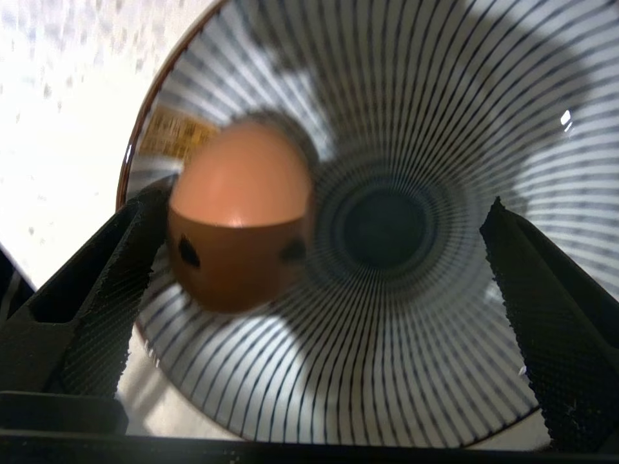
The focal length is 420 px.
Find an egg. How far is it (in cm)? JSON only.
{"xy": [240, 221], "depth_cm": 11.0}
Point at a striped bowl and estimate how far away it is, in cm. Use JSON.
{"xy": [454, 104], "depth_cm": 14.3}
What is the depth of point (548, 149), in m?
0.15
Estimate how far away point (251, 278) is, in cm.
11.7
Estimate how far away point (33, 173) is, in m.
0.14
